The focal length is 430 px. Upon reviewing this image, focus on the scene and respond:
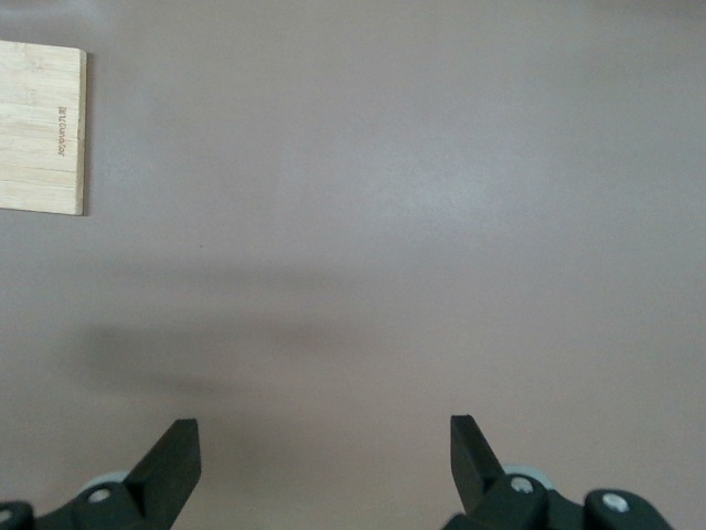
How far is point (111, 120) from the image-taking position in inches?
24.86

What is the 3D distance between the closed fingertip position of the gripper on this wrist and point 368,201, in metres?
0.499

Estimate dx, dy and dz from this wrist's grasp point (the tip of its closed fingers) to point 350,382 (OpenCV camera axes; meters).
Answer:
(0.002, 0.121, 0.504)

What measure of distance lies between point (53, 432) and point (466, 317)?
0.688 meters

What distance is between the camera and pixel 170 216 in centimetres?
64.6

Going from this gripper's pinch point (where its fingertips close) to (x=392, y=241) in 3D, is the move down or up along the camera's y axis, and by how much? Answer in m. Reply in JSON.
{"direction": "up", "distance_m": 0.098}

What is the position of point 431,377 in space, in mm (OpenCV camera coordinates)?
(118, 171, 663)

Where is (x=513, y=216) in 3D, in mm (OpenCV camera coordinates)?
(235, -74, 634)

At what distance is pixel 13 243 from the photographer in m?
0.654

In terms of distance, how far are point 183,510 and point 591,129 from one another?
2.862ft

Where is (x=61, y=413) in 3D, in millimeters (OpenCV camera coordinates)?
(-476, 237, 684)

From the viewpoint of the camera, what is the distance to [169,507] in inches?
4.88

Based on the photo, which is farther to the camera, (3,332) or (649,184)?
(3,332)

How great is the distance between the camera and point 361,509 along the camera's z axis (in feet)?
2.263

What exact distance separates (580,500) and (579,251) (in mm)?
399

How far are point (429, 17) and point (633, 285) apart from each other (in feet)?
1.635

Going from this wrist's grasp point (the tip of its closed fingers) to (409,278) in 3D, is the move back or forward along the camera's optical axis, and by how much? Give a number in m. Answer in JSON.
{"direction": "forward", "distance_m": 0.484}

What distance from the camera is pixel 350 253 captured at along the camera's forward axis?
646 mm

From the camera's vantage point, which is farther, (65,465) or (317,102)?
(65,465)

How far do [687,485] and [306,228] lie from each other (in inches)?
28.52

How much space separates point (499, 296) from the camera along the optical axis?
647mm

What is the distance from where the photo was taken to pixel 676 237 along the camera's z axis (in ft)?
2.069

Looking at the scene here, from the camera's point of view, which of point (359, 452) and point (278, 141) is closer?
point (278, 141)

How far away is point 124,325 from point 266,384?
242 millimetres

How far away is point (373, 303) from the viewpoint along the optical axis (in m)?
0.653
